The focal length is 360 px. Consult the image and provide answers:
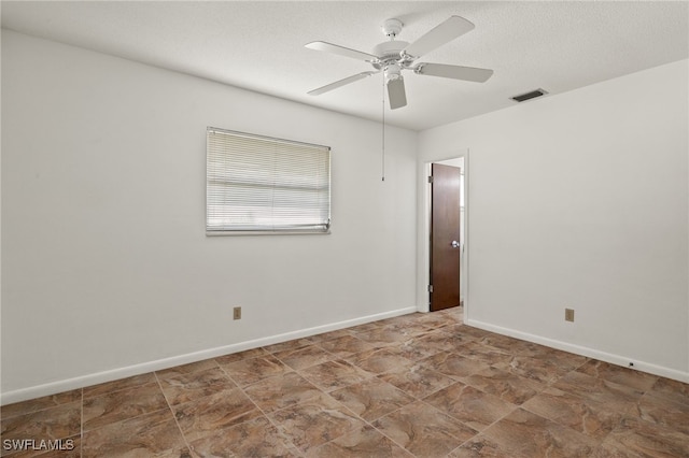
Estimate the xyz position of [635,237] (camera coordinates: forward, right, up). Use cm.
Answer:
(295, 239, -7)

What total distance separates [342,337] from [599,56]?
3255mm

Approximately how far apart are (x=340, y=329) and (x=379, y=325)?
19.1 inches

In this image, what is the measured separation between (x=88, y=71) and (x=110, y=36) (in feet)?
1.25

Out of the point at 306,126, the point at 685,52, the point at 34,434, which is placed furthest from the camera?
the point at 306,126

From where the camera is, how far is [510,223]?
12.5 feet

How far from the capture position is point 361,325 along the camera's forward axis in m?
4.18

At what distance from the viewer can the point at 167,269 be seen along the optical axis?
9.61ft

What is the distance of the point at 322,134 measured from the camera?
388 centimetres

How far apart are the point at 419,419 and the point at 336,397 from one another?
1.91 ft

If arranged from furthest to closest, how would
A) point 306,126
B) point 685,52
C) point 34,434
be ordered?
1. point 306,126
2. point 685,52
3. point 34,434

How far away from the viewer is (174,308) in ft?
9.78

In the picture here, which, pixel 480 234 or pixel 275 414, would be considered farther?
pixel 480 234

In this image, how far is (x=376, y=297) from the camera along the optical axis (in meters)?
4.39

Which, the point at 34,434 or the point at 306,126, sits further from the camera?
the point at 306,126

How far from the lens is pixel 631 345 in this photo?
2.97 metres

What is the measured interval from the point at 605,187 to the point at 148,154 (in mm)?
3821

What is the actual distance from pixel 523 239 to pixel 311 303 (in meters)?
2.30

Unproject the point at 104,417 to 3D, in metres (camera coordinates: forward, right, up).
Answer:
(2.19, -1.46, -1.15)

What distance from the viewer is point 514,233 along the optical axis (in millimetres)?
3785

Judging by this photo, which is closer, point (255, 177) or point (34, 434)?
point (34, 434)

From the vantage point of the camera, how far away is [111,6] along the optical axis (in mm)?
2072

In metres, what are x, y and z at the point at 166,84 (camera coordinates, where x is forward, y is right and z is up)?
(2.91, -1.44, 1.17)
